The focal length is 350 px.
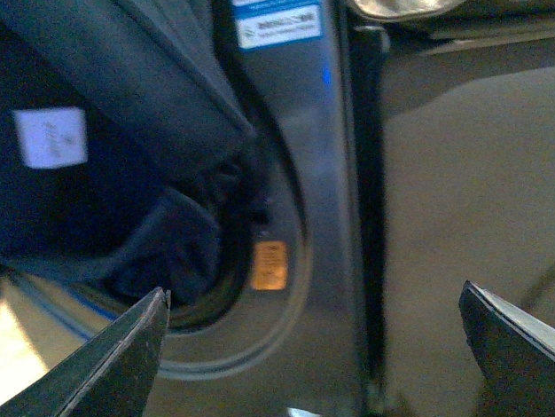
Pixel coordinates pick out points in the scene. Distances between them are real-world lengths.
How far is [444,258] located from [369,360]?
0.148 metres

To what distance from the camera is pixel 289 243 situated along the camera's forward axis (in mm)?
348

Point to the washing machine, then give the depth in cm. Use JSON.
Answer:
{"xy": [321, 219], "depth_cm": 32.2}

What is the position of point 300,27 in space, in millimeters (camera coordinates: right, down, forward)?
(17, -130, 254)

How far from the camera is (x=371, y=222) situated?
334 mm

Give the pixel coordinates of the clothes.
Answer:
(127,129)

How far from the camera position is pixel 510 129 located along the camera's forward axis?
25.7 cm

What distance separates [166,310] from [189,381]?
1.570ft

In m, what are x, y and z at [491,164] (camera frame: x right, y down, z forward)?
(0.165, -0.034, 0.271)

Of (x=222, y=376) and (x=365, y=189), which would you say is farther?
(x=222, y=376)

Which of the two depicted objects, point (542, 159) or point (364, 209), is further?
point (364, 209)

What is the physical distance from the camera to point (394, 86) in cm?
27.5

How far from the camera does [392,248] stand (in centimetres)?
33.7

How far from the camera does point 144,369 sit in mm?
85

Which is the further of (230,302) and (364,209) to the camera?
(230,302)

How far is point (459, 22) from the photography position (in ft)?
0.769

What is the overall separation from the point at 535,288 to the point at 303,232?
20.5 centimetres

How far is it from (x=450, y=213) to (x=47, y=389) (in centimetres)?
30.5

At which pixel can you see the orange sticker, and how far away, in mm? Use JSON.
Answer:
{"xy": [269, 264], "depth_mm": 369}

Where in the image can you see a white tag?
[51,136]

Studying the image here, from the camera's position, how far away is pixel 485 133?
0.866 feet
